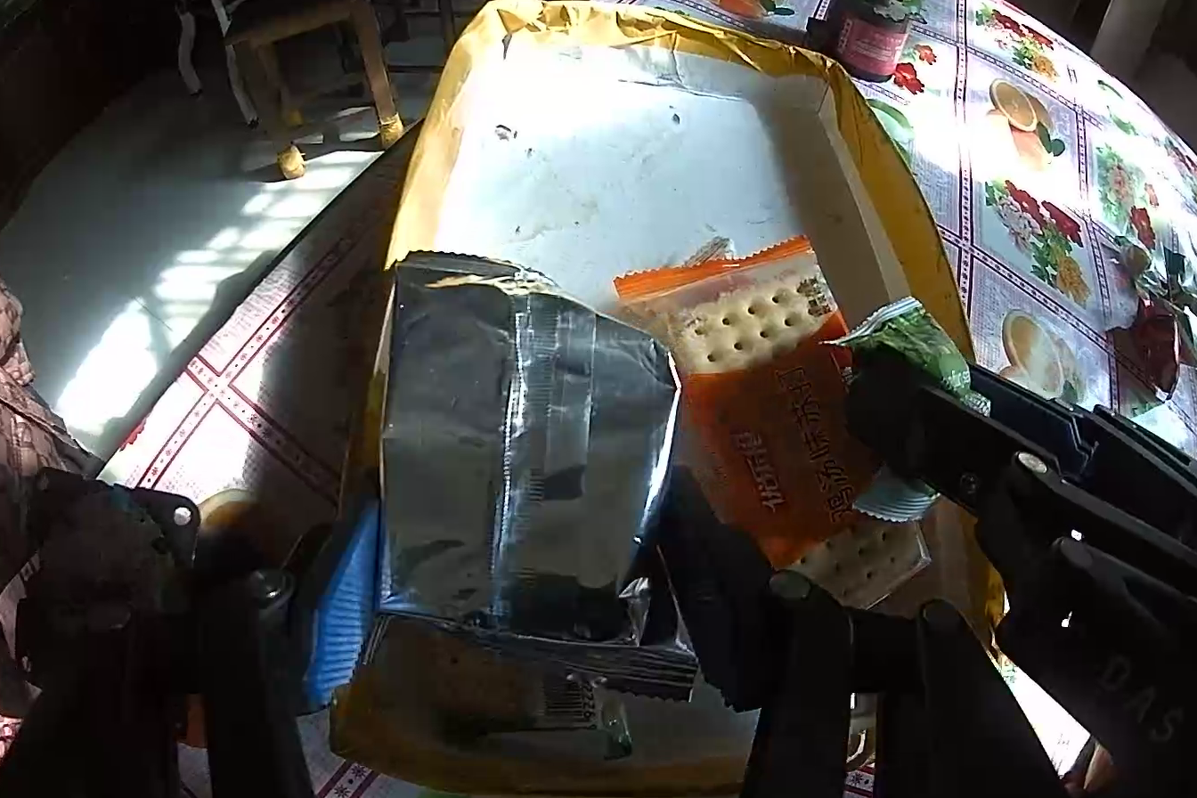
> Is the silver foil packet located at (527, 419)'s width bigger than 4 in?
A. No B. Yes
A
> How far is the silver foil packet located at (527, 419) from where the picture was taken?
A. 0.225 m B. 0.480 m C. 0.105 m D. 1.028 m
C
